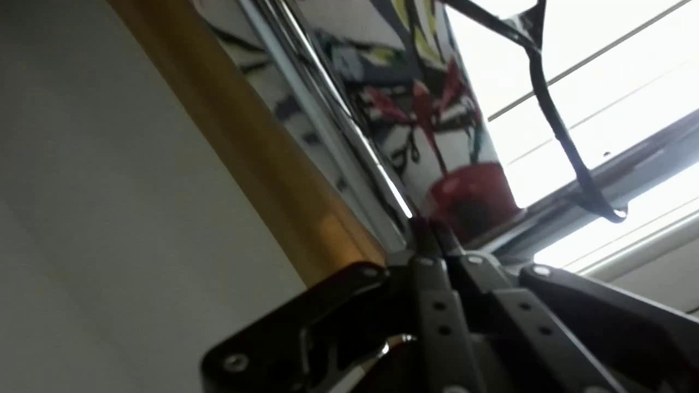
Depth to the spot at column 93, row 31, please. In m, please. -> The camera is 1.117 m from the spot at column 93, row 31.
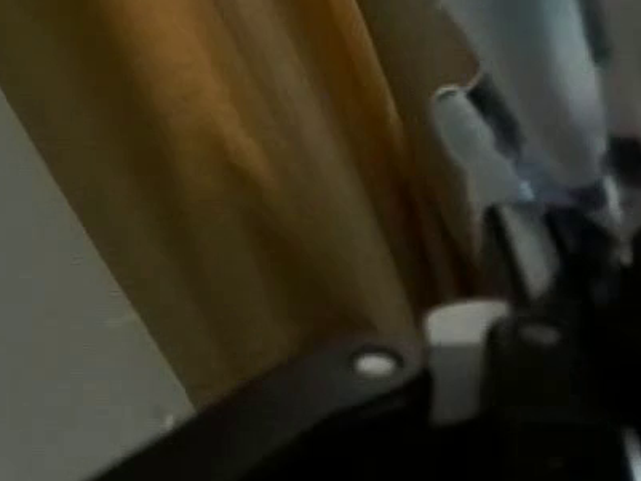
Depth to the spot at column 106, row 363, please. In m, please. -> The camera is 1.043 m from the spot at column 106, row 363.
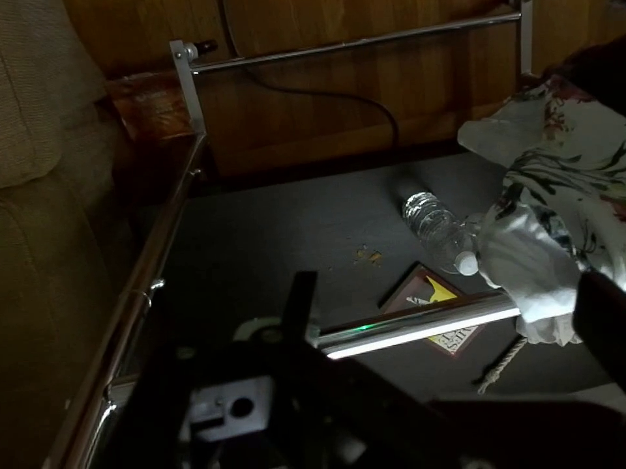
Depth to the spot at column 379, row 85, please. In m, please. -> The camera is 1.079 m from the spot at column 379, row 85.
